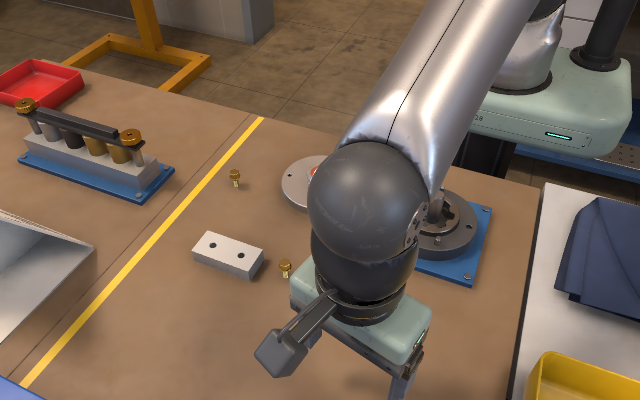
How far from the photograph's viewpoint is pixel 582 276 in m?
0.624

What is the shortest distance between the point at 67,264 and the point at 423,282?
1.585ft

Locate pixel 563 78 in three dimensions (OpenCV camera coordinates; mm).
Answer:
(441, -220, 878)

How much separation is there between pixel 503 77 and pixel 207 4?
2.416 m

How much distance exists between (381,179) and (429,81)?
0.072m

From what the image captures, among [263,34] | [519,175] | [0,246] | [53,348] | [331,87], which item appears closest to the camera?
[53,348]

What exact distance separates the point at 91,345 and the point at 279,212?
305 mm

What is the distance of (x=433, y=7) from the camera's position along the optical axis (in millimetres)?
326

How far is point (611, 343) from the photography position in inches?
22.77

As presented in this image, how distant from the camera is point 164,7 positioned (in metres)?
2.981

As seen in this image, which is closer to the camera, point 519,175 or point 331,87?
point 519,175

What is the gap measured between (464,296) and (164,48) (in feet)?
8.372

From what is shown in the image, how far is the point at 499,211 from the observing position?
733 millimetres

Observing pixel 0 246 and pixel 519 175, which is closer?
pixel 0 246

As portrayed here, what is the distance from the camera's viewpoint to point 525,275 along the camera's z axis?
649 mm

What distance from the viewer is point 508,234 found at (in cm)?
70.0

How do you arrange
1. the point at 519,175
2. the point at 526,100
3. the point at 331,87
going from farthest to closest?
1. the point at 331,87
2. the point at 519,175
3. the point at 526,100

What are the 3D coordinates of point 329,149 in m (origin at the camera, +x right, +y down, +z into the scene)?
(0.016, -0.088, 0.840)

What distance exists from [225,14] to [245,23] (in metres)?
0.142

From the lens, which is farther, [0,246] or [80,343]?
[0,246]

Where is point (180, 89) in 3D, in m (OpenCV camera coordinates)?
(-0.724, -0.573, 2.514)

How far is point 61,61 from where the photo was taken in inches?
108.33

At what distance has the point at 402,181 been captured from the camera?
0.281 meters
